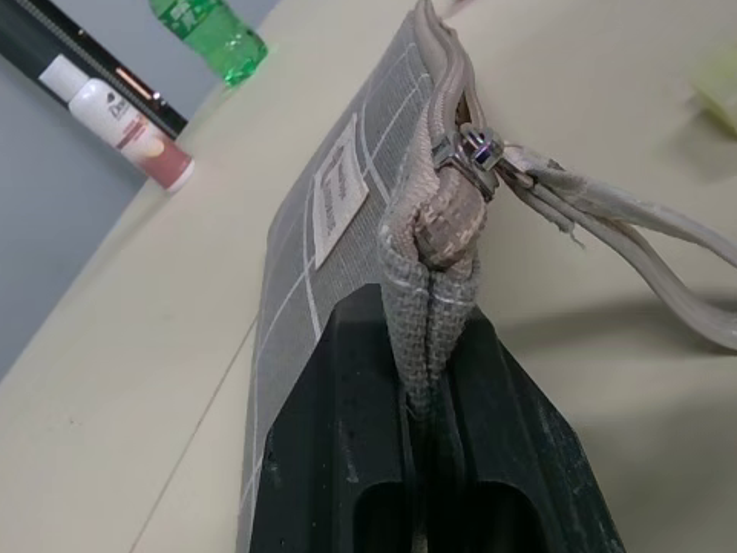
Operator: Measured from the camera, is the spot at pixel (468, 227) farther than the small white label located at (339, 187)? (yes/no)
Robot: no
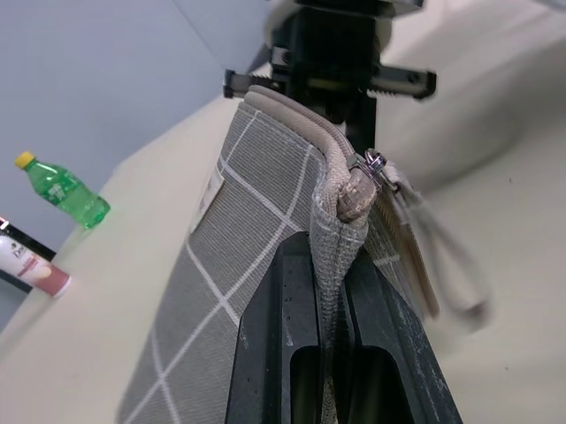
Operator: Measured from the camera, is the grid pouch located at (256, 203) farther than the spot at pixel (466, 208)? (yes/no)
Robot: no
